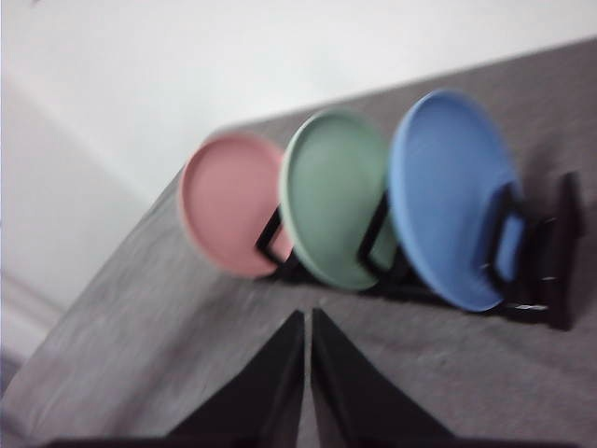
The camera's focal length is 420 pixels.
Query: Say how far the spot at (257, 246) is from the spot at (158, 417). Give it in inches. Answer in a sentence.
Result: The distance from the spot at (257, 246) to the spot at (158, 417) is 9.9 in.
Query: closer to camera: the spot at (136, 305) or the spot at (257, 246)? Answer in a sentence.
Result: Between the spot at (136, 305) and the spot at (257, 246), the one closer to the camera is the spot at (257, 246).
Query: How far does the spot at (38, 386) lie from the point of view of this shot, in inches? Answer in a sentence.
Result: By my estimate, the spot at (38, 386) is 28.8 in from the camera.
Query: The spot at (38, 386) is how far from the spot at (213, 68), in inches? Answer in a sentence.
Result: The spot at (213, 68) and the spot at (38, 386) sit about 29.1 in from each other.
Query: Is it more than 10 in from the camera to the spot at (390, 297)?
Result: yes
Query: From the spot at (390, 297), how far is the spot at (50, 215), in inches? Answer in a sentence.
Result: The spot at (390, 297) and the spot at (50, 215) are 54.5 in apart.
Query: The spot at (158, 417) nearer to the lens than the spot at (213, 68)?
Result: yes
Query: How far is the spot at (50, 215) from me, looking through this camera, in inches? Answer in a sentence.
Result: The spot at (50, 215) lies at roughly 57.1 in from the camera.
